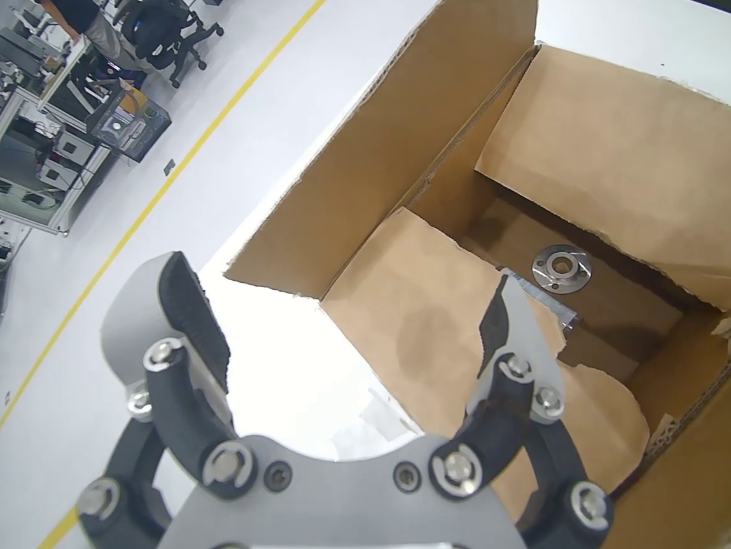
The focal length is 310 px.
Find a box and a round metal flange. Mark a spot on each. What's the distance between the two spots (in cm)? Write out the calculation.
Box: pixel (492, 143), depth ≈ 29.0 cm
Round metal flange: pixel (562, 269), depth ≈ 31.4 cm
Gap across the image ≈ 15.0 cm
Depth gap = 31.4 − 29.0 = 2.4 cm
Straight-line distance = √(gap across the image² + depth gap²) = √(15.0² + 2.4²) = 15.2 cm
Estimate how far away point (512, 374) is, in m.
0.081
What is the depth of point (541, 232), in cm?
33.6
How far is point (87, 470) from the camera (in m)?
1.666
